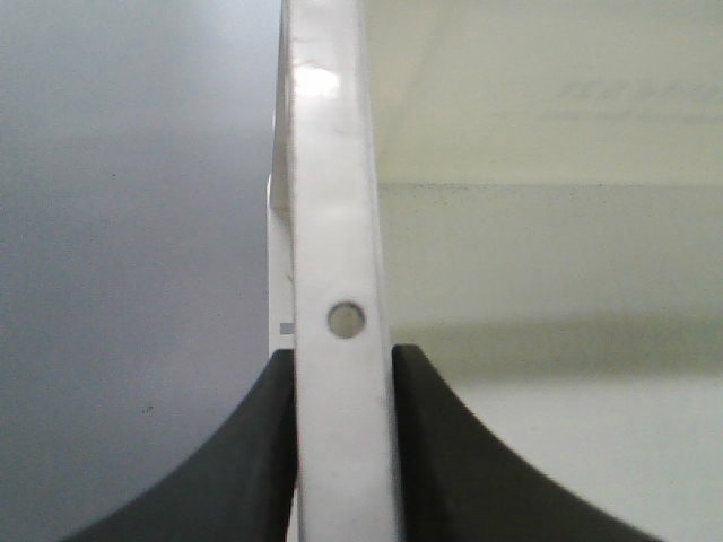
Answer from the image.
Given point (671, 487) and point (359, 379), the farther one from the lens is point (671, 487).
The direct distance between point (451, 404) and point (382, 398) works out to 1.1 cm.
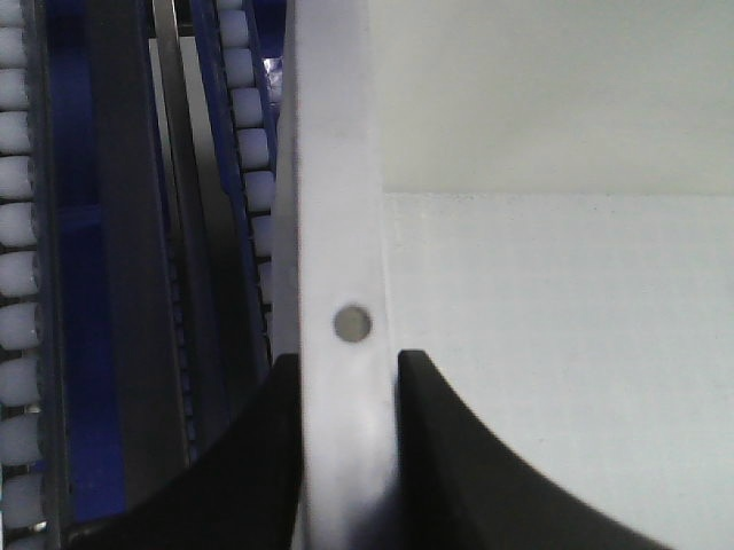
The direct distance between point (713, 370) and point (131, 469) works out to 33.7 cm.
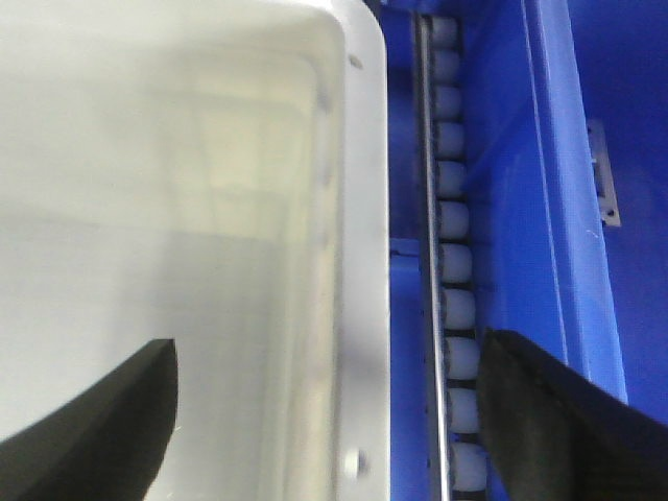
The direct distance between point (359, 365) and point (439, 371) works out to 23.6 cm.
